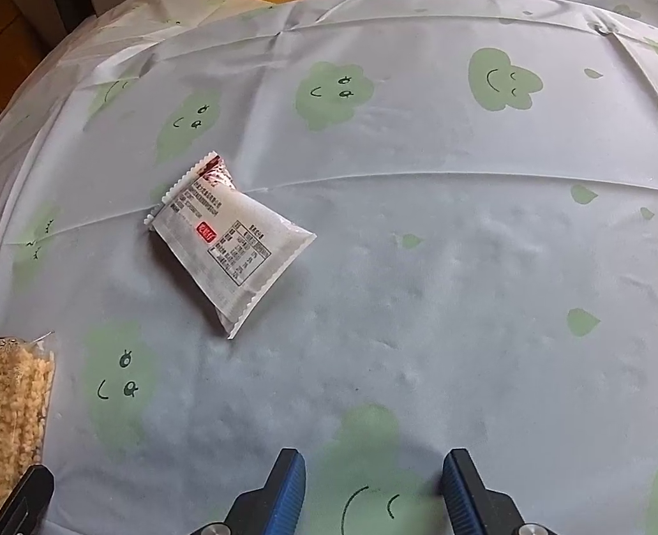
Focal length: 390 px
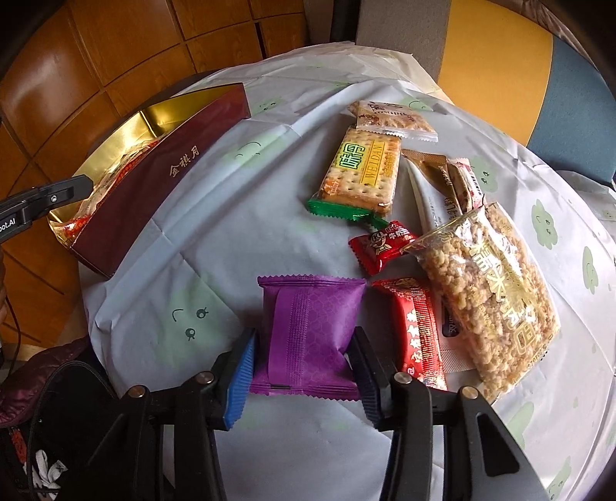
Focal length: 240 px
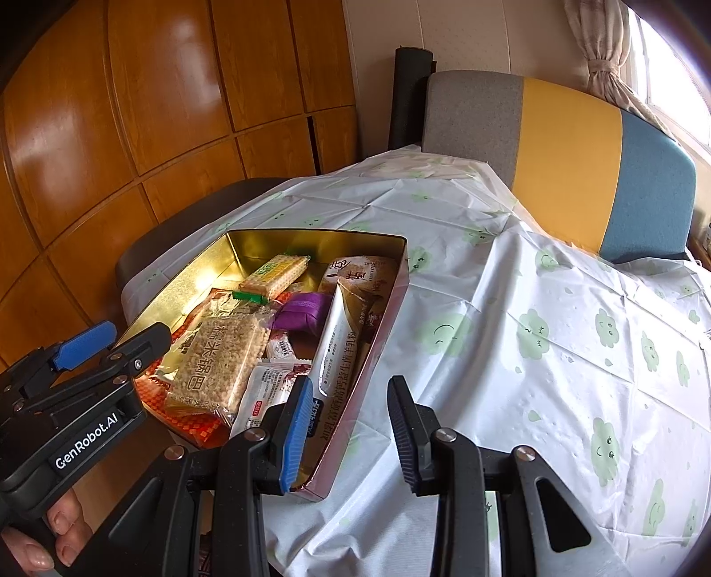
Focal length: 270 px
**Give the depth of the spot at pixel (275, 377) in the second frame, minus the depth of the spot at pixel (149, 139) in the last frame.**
-17.7 inches

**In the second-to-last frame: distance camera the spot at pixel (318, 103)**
Roughly 9.4 inches

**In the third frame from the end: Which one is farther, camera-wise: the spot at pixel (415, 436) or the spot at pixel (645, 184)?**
The spot at pixel (645, 184)

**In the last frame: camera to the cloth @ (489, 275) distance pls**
Roughly 11.8 inches

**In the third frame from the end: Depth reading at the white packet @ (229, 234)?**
Roughly 6.4 inches

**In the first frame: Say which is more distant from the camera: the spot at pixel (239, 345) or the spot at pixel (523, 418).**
The spot at pixel (239, 345)

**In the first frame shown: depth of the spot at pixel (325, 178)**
Roughly 7.2 inches

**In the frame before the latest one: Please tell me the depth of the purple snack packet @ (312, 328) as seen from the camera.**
Roughly 3.8 inches

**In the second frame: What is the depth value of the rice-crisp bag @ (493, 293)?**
Roughly 3.8 inches

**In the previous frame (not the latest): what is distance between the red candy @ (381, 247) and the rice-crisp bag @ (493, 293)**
Roughly 2.9 inches

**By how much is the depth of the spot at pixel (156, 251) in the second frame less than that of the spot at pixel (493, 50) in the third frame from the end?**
1.7 inches

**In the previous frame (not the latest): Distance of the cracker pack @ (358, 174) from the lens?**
Roughly 6.1 inches

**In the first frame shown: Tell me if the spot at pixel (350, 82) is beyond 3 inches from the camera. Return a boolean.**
True

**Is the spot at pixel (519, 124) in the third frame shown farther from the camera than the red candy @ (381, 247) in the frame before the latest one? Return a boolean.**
True

